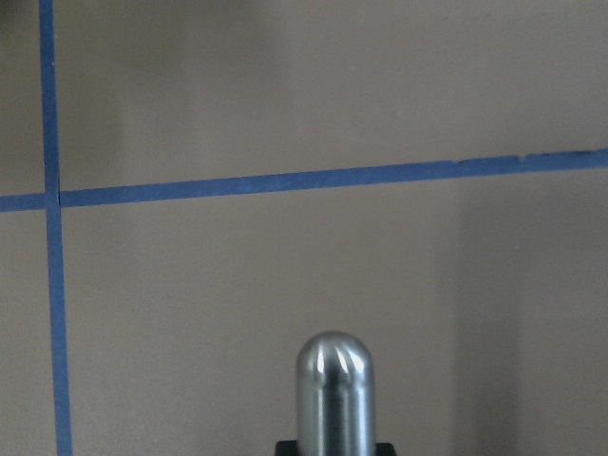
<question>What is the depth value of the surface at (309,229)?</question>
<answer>Roughly 24.2 cm.</answer>
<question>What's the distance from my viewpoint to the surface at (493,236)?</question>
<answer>Somewhere near 22.9 cm.</answer>
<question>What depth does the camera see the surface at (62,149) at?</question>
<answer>Roughly 26.4 cm.</answer>
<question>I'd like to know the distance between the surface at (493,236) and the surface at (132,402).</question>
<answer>Approximately 21.9 cm.</answer>
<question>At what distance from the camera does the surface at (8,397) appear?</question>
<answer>The camera is 26.3 cm from the surface at (8,397).</answer>
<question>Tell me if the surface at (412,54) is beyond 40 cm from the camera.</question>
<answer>No.</answer>
